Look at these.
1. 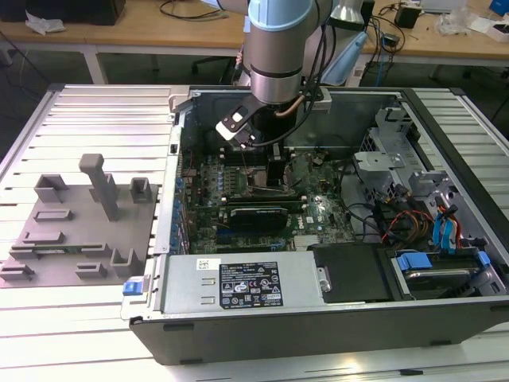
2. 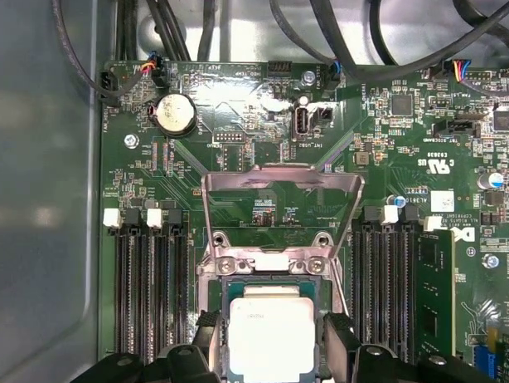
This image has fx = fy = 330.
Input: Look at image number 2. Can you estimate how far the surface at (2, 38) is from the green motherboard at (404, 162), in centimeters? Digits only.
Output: 18.4
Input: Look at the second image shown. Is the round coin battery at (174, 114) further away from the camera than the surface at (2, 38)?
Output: Yes
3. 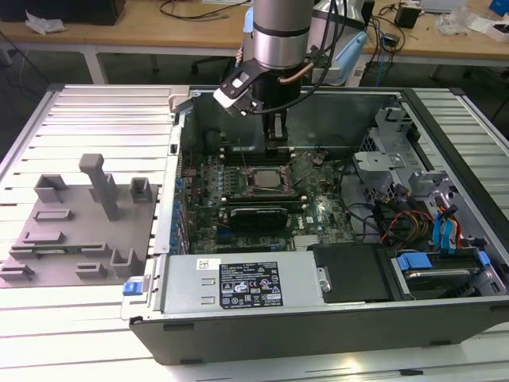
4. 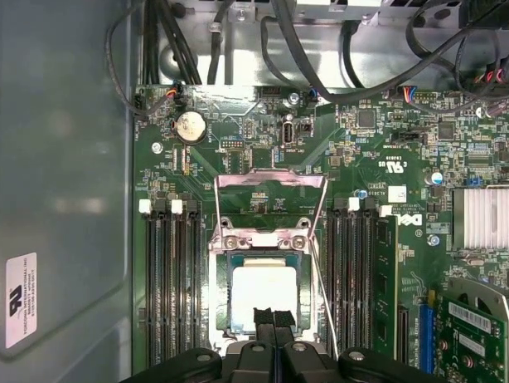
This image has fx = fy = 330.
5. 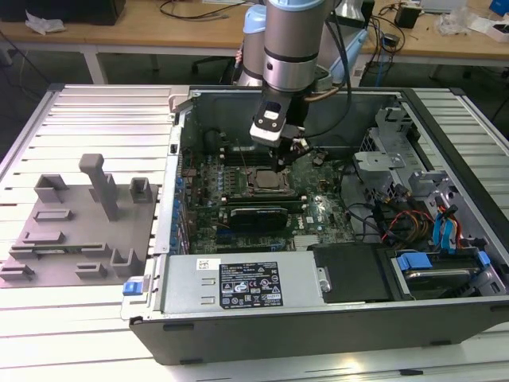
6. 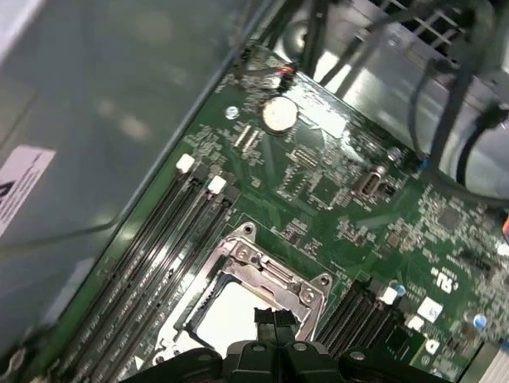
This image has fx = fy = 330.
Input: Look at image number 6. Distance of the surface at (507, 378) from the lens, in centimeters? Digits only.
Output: 19.6
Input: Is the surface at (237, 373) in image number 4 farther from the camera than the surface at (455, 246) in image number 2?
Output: No
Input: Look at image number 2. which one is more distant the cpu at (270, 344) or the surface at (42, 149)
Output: cpu at (270, 344)
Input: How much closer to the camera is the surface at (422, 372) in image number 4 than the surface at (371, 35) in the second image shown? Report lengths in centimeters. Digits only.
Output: 9.3
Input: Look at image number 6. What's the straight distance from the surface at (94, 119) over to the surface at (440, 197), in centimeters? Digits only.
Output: 19.6
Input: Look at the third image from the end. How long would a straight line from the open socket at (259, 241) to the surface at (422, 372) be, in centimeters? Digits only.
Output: 13.6
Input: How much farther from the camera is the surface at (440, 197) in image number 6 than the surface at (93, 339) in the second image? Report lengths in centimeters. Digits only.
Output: 3.5
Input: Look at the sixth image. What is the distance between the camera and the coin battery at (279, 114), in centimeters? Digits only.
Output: 19.2
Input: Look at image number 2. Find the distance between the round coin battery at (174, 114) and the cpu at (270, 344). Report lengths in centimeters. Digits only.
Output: 12.8
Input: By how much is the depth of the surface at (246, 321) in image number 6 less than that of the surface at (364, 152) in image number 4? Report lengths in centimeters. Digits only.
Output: 4.4
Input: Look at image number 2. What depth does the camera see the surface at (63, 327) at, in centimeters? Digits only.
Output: 14.3
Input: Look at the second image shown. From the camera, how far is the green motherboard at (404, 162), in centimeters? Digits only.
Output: 18.0
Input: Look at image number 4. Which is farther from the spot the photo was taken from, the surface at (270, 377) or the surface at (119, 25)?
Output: surface at (119, 25)
